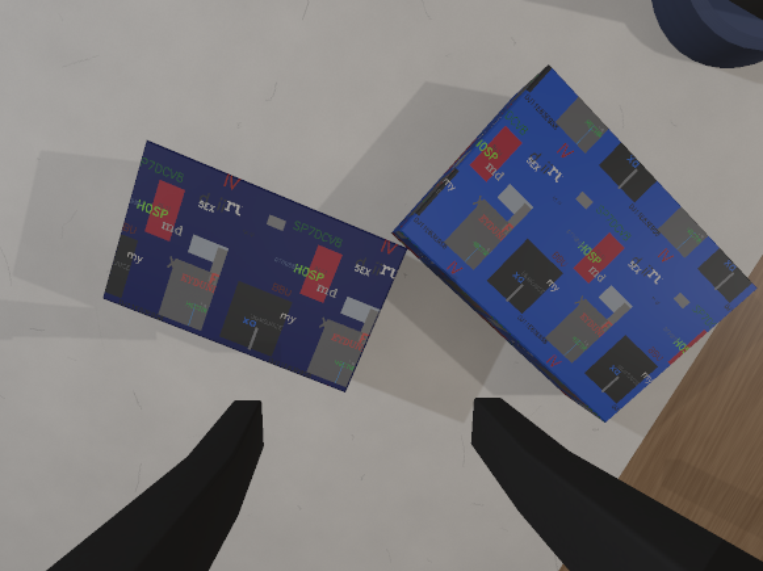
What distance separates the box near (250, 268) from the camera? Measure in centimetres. 14.7
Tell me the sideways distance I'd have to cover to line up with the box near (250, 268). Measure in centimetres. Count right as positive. -4.4
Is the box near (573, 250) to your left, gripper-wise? Nope
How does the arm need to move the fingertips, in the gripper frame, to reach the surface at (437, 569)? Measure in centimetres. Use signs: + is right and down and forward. [+5.7, +15.7, +10.6]
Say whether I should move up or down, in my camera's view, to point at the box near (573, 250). up
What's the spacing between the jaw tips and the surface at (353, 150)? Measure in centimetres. 14.6
